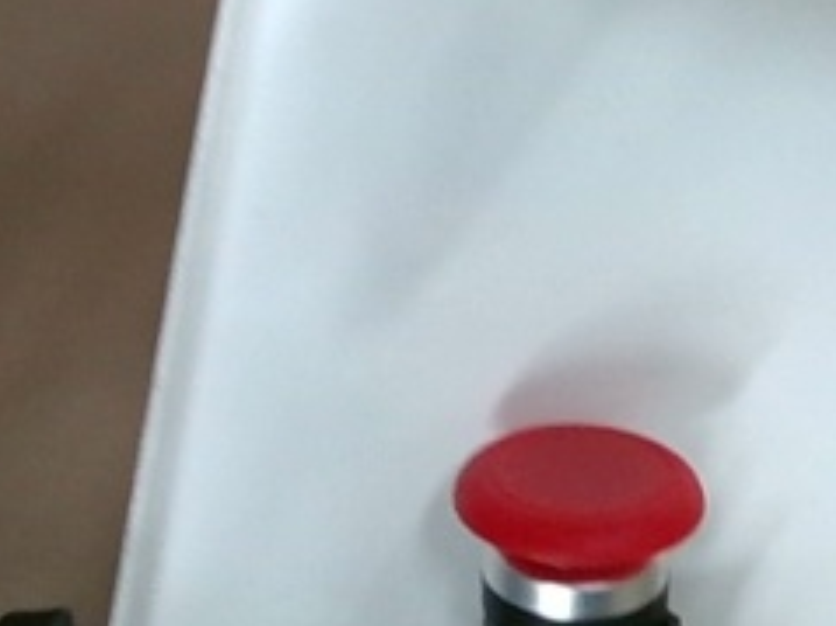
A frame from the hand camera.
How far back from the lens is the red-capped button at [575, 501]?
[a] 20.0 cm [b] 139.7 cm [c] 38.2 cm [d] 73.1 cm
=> a
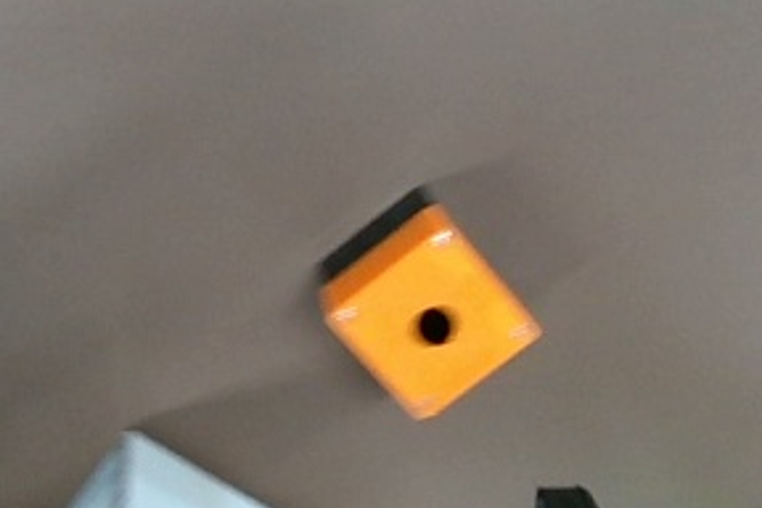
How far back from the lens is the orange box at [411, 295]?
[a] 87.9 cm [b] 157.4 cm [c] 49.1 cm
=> c
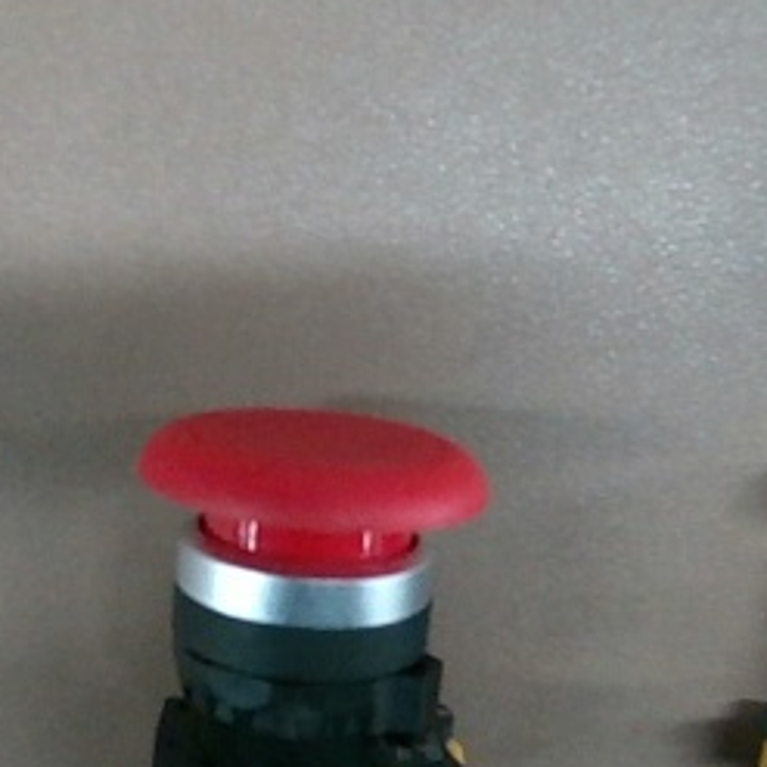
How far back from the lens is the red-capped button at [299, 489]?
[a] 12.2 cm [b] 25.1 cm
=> a
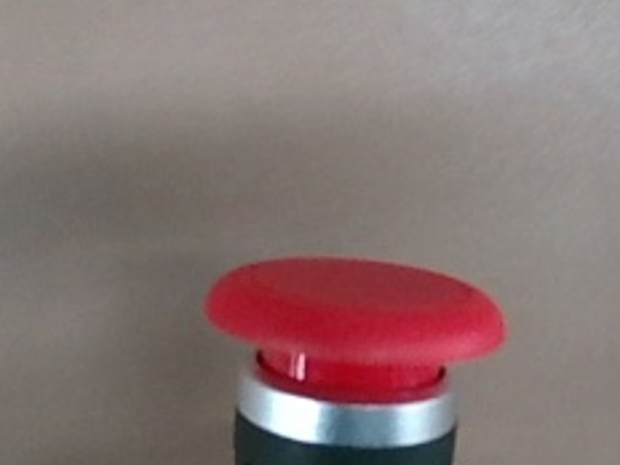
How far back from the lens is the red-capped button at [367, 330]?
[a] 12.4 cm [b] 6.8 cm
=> a
